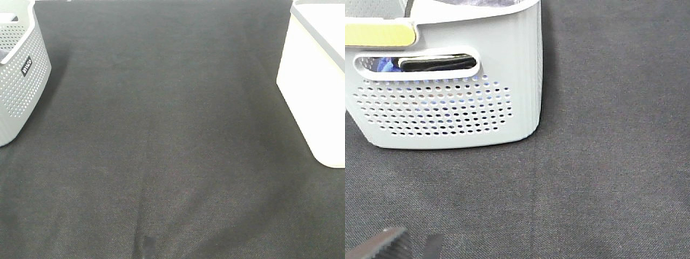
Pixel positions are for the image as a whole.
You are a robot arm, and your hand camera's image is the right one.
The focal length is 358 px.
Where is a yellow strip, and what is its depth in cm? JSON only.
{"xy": [371, 33], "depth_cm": 32.3}
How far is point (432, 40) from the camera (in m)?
0.338
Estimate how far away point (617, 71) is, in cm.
55.1
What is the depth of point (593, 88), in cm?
52.7
